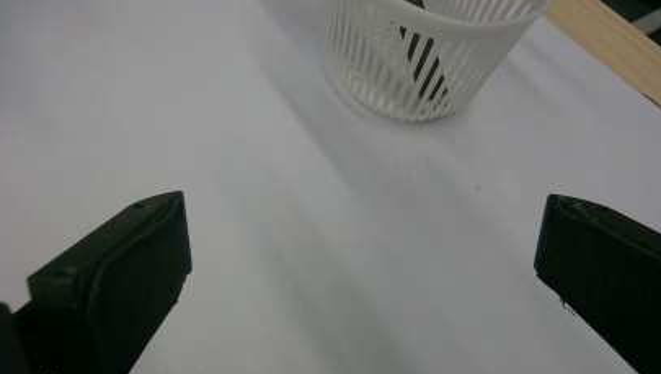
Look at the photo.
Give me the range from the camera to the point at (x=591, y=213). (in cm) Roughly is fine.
Around 7cm.
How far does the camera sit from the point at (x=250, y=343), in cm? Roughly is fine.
Around 19cm.
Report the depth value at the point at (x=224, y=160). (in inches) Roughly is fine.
Around 9in.
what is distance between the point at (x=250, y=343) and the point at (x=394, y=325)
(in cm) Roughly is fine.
Around 8cm.
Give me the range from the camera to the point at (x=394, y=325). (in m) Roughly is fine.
Around 0.20m.
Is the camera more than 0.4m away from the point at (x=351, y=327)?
No.
